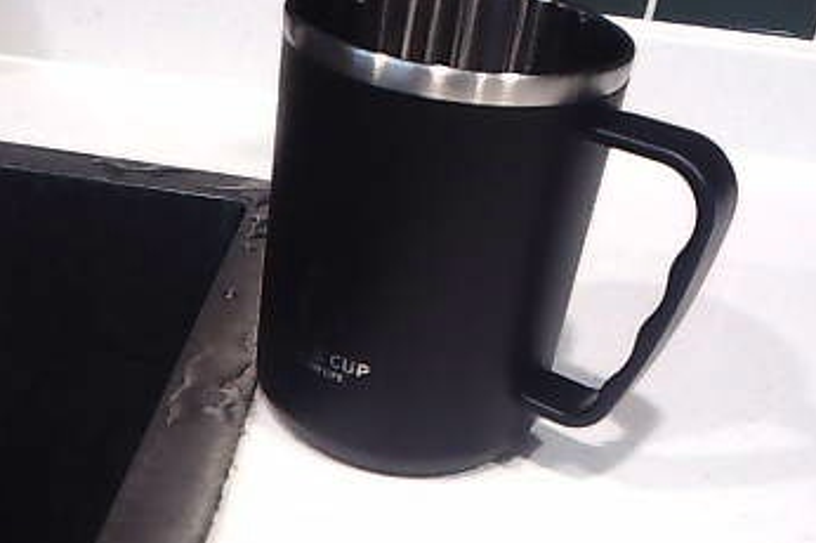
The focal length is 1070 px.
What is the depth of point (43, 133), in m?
0.463
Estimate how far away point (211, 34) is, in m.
0.518
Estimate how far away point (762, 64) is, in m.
0.491
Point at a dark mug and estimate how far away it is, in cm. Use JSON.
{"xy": [449, 109], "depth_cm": 22.9}
